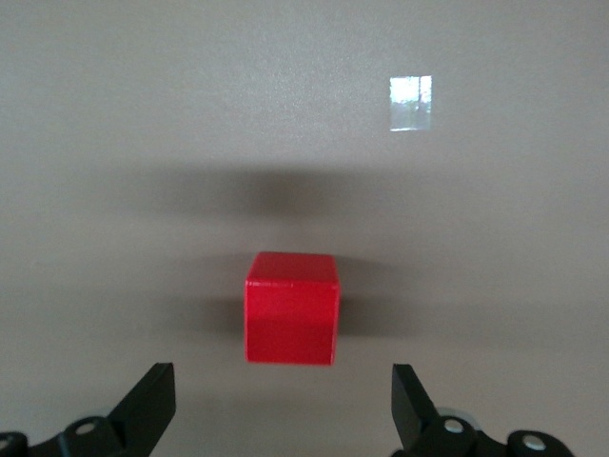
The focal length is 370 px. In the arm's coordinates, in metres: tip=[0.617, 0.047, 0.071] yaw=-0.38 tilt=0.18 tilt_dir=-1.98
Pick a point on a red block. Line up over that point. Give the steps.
Red block: pixel (292, 289)
Going straight down, the gripper lands at: (288, 332)
Offset right in the picture ~ 0.002 m
Offset up in the picture ~ 0.025 m
Picture right, in the arm's axes = (cos(yaw), sin(yaw)) = (cos(-0.38), sin(-0.38)) = (0.929, -0.371)
Picture up, in the arm's axes = (-sin(yaw), cos(yaw)) = (0.371, 0.929)
Move = offset right * picture right + offset up * picture up = 0.002 * (0.929, -0.371) + 0.025 * (0.371, 0.929) = (0.011, 0.022) m
Target = tip + move = (0.617, 0.047) + (0.011, 0.022) = (0.628, 0.069) m
Distance to move = sqrt(0.011**2 + 0.022**2) = 0.025 m
Lined up before moving (within 0.02 m)? 0.025 >= 0.02, so no
